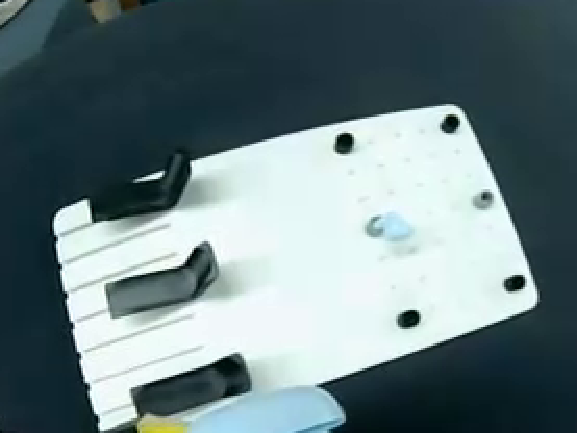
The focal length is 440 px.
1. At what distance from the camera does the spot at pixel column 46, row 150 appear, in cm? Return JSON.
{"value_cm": 30.1}
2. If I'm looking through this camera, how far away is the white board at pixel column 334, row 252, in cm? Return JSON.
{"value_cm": 26.7}
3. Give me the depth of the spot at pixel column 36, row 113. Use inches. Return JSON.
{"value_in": 12.3}
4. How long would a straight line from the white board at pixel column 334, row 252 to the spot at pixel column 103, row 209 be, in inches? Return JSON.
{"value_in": 5.6}
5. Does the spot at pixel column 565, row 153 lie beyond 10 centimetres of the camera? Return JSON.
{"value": true}
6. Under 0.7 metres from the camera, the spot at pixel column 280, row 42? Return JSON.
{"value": true}
